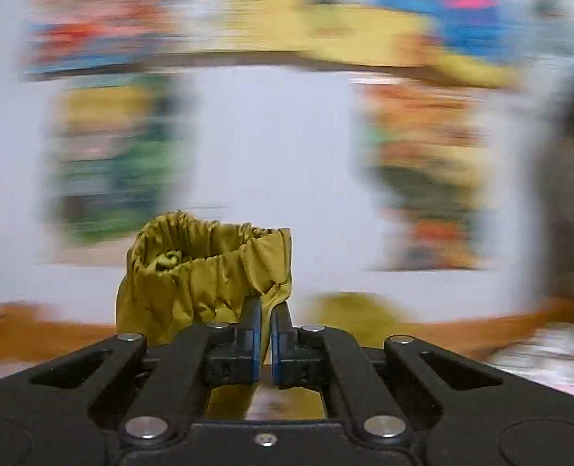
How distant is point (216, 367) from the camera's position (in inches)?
3.69

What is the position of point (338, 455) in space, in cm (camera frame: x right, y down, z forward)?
(0.8, 3.4, 5.5)

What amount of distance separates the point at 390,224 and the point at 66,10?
2.635 feet

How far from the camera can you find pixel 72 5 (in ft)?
2.161

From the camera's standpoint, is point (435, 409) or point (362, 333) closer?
point (435, 409)

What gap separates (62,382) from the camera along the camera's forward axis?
7.4cm

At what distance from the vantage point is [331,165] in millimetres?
721

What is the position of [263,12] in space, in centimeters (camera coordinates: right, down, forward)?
(-4.0, -41.6, 67.7)

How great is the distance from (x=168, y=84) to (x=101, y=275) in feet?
1.250

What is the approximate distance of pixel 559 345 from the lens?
0.570m

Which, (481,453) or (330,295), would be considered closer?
(481,453)

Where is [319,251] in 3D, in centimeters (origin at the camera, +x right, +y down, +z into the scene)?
(6.0, 3.3, 72.9)

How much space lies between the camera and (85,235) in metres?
0.691

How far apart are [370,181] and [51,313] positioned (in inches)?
26.02

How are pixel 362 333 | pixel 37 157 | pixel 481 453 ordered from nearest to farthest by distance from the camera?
pixel 481 453 → pixel 362 333 → pixel 37 157

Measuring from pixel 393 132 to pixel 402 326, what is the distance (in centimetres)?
36.1

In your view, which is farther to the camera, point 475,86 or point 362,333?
point 475,86

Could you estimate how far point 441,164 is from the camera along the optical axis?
0.735m

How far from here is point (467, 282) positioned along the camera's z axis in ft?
2.473

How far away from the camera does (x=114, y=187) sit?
0.692 meters

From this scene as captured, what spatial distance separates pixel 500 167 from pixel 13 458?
870mm

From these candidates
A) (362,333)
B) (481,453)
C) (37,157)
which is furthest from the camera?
(37,157)

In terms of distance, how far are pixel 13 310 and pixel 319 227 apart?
0.592m
